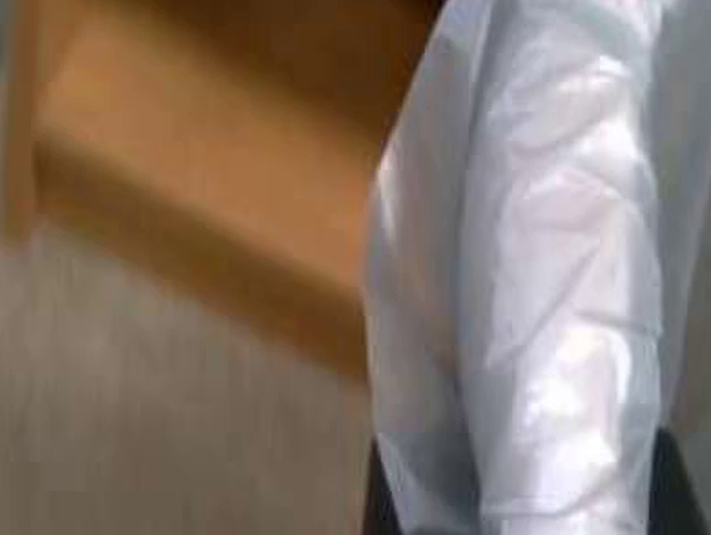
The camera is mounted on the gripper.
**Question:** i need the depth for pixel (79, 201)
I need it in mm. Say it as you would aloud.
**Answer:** Four hundred forty-one millimetres

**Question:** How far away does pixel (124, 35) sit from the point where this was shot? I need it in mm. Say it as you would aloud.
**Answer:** Four hundred fifty-five millimetres

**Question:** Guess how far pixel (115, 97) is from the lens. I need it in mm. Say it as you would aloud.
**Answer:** Four hundred thirty-five millimetres

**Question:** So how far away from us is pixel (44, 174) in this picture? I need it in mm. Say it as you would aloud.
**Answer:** Four hundred thirty-five millimetres

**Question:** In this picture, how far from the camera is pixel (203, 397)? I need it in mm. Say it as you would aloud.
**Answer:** Four hundred forty-seven millimetres

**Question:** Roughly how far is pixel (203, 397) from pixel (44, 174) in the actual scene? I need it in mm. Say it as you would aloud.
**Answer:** One hundred seven millimetres

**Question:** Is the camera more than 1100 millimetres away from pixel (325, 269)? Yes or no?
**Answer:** No

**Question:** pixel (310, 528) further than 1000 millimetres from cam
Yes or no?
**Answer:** No

